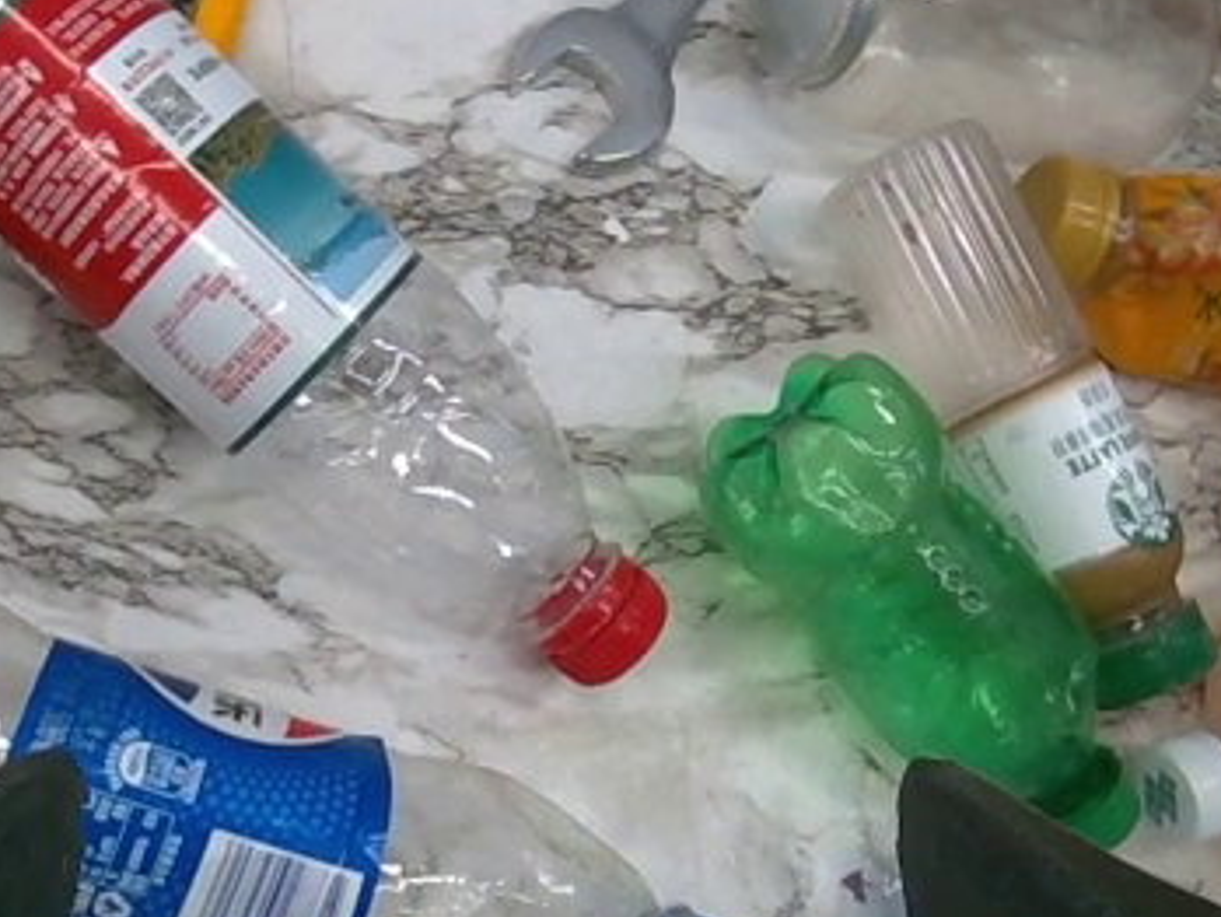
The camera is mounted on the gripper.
What is the camera-frame offset (left/right, up/down, forward/back) of the green bottle @ (939, 617) relative to the blue-capped bottle @ (285, 862)? Give it in inches.
=> Right 6 inches / up 2 inches / forward 3 inches
Quick one: the green bottle @ (939, 617) wider than 1 inch? True or false?
=> True
